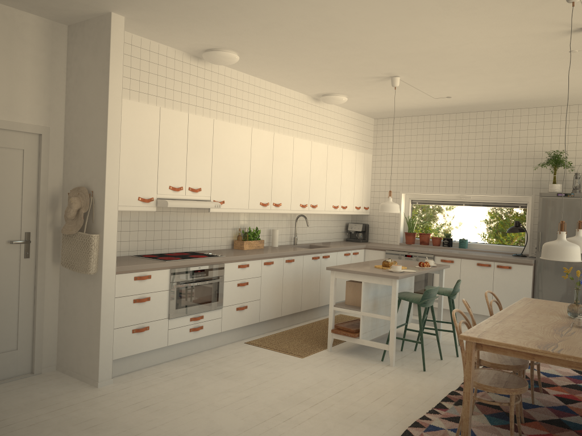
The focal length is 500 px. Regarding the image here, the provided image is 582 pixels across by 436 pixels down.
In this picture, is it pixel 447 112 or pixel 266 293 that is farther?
pixel 447 112

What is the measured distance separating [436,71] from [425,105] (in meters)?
1.71

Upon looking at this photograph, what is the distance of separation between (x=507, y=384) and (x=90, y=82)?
147 inches

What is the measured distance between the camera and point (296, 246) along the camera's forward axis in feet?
22.3

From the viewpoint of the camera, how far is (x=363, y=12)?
3.64 m

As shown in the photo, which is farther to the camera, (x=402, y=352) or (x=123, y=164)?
(x=402, y=352)

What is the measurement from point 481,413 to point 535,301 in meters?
1.14

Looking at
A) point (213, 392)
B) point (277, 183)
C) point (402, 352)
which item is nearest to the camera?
point (213, 392)

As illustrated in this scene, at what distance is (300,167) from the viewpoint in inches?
253

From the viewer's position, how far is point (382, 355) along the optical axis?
5.11 metres

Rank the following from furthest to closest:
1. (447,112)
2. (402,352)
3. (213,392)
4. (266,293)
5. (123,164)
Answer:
(447,112) → (266,293) → (402,352) → (123,164) → (213,392)

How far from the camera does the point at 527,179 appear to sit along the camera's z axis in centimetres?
669

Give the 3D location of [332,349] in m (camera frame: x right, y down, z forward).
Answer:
(0.43, 1.40, 5.23)

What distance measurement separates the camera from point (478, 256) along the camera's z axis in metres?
6.49

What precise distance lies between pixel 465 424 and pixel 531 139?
15.6ft

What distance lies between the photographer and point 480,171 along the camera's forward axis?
7049mm

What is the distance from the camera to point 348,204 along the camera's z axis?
747 centimetres

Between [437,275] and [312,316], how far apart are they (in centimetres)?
180

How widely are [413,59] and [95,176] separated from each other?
304cm

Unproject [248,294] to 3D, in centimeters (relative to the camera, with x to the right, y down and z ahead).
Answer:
(-46, 86, 538)

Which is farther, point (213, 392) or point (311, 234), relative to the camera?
point (311, 234)

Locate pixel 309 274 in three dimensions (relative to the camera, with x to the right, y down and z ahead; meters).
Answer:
(0.23, 0.76, 6.32)

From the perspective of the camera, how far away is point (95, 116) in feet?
13.0
